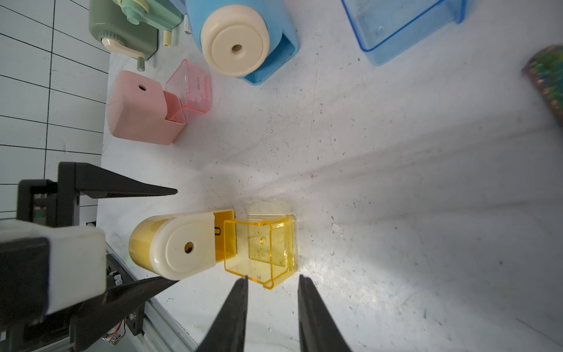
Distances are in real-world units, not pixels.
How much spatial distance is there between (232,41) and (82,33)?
2.203 feet

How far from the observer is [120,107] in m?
0.226

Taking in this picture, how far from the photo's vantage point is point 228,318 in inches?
2.73

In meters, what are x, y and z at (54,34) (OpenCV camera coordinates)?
(-0.543, -0.327, 0.487)

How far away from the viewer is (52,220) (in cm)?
13.5

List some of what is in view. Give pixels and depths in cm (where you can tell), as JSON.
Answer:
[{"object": "yellow pencil sharpener", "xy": [176, 244], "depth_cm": 15.4}, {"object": "blue sharpener", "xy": [241, 40], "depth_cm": 13.6}, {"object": "pink sharpener", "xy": [137, 109], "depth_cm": 22.9}, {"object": "clear yellow tray", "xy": [261, 247]}]

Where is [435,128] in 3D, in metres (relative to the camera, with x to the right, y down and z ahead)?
(0.100, -0.027, 0.121)

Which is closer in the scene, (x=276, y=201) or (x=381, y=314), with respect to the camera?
(x=381, y=314)

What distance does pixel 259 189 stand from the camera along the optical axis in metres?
0.202

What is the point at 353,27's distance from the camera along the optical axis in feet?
0.417

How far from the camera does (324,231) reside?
161 millimetres

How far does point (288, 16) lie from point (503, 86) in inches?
6.54

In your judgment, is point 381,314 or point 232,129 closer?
point 381,314

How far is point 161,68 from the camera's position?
33.9cm

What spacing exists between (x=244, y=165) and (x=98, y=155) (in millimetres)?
578

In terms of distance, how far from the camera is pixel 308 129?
172 mm

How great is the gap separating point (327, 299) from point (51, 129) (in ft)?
2.330

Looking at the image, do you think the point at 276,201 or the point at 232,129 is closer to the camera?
the point at 276,201
